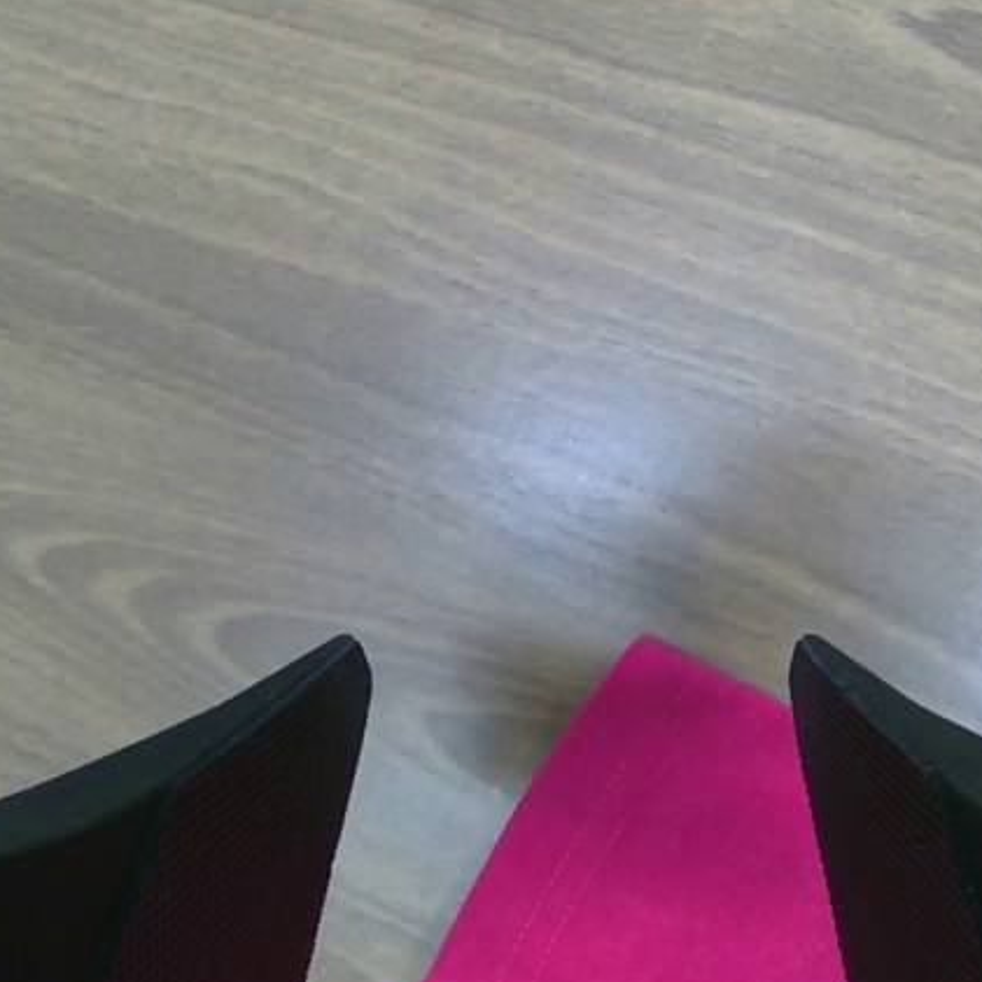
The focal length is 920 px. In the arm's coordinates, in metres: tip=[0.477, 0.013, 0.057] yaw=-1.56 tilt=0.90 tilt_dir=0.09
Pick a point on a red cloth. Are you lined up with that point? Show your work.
Red cloth: pixel (640, 945)
Going straight down, the gripper lands at: (600, 639)
Error right in the picture ≈ 0.008 m
Error up in the picture ≈ -0.063 m
Picture right, in the arm's axes = (cos(yaw), sin(yaw)) = (cos(-1.56), sin(-1.56)) = (0.011, -1.000)
Picture up, in the arm's axes = (-sin(yaw), cos(yaw)) = (1.000, 0.011)
Move = error right × picture right + error up × picture up = 0.008 × (0.011, -1.000) + (-0.063) × (1.000, 0.011) = (-0.063, -0.009) m
New position = tip + move = (0.477, 0.013) + (-0.063, -0.009) = (0.414, 0.004) m
Length of the move = √((-0.063)² + (-0.009)²) = 0.064 m
Lined up (within 0.02 m)? 0.064 ≥ 0.02, so no
